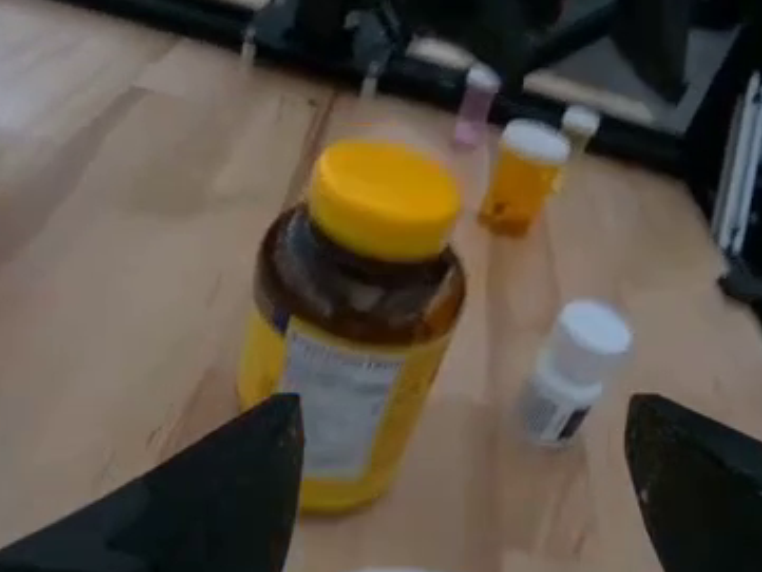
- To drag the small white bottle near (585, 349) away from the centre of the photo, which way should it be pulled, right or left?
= right
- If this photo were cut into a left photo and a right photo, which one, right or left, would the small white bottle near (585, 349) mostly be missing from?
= left
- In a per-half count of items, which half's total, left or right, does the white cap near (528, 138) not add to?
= left
